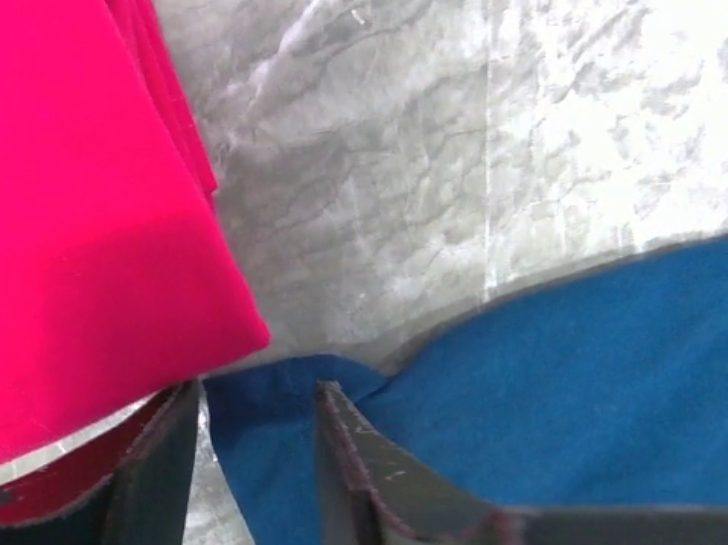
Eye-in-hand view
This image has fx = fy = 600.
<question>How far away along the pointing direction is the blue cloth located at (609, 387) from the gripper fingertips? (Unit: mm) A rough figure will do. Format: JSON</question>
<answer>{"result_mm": 19}</answer>
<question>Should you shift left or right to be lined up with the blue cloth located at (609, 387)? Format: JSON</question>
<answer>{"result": "right"}</answer>
